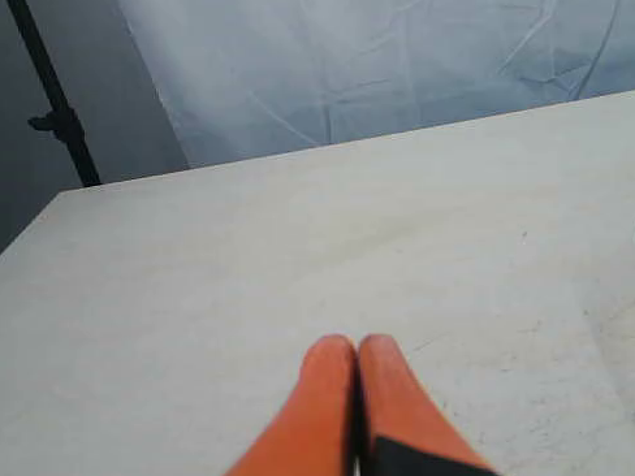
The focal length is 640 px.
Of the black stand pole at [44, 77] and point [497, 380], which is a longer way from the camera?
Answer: The black stand pole at [44, 77].
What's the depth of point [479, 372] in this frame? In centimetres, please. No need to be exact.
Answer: 38 centimetres.
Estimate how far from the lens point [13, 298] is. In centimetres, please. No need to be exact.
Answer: 59 centimetres.
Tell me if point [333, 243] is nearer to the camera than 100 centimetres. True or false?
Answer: True.
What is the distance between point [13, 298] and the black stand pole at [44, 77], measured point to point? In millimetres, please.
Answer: 295 millimetres.
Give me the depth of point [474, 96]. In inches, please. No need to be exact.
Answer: 29 inches.
